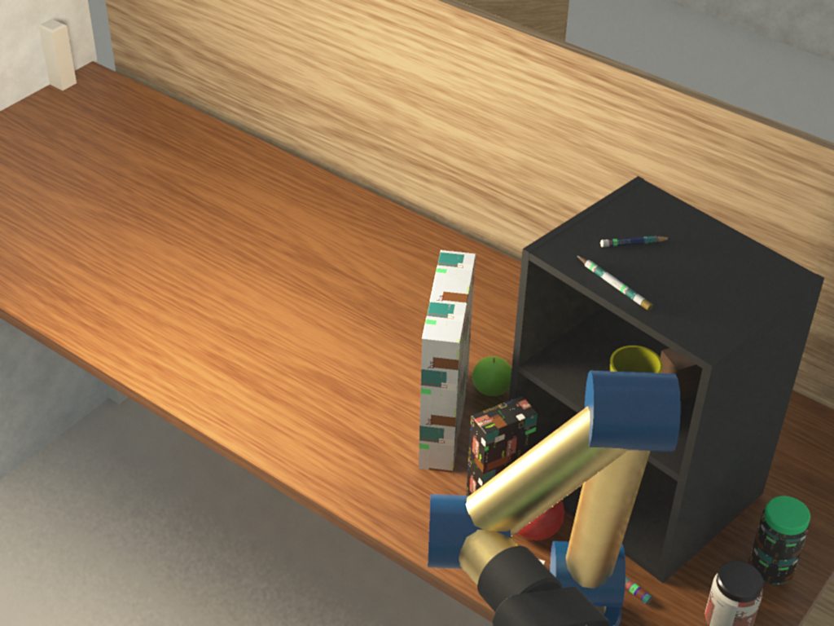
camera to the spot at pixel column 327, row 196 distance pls Roughly 260cm.
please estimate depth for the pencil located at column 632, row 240 Roughly 181cm.
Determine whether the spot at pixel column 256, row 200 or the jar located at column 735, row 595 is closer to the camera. The jar located at column 735, row 595 is closer.
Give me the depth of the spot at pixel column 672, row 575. Looks like 193cm.
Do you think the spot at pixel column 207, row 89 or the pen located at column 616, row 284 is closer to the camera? Should be the pen located at column 616, row 284.
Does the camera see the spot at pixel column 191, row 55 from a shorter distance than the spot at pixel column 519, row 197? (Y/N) N
